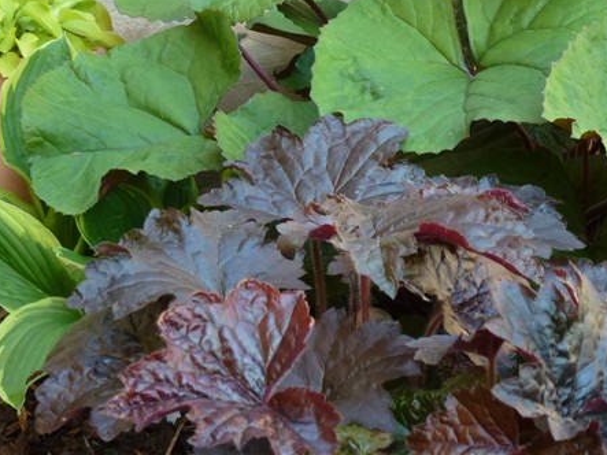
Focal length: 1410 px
| the purple ruffled leaf near x=182, y=262 distance from lens | 93.4 cm |
| the heuchera plant near x=410, y=270 distance from lens | 92.6 cm |
| the spot at pixel x=344, y=358 distance from lens | 90.8 cm |
| the spot at pixel x=488, y=354 distance from lens | 87.0 cm |
| the spot at pixel x=23, y=361 distance from lens | 115.6 cm |
